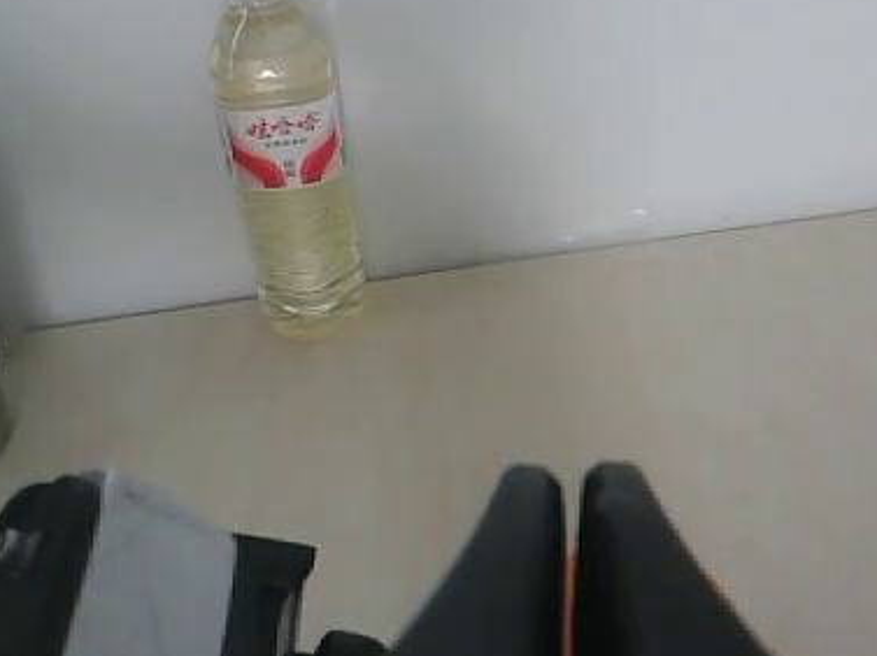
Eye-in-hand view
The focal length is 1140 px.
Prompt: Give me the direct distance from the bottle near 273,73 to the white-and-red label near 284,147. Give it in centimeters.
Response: 3.6 centimeters

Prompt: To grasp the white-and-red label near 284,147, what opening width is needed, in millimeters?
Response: 54 millimeters

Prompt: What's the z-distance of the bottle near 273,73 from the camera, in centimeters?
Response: 56.1 centimeters

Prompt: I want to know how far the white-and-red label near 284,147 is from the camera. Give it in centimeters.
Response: 56.7 centimeters

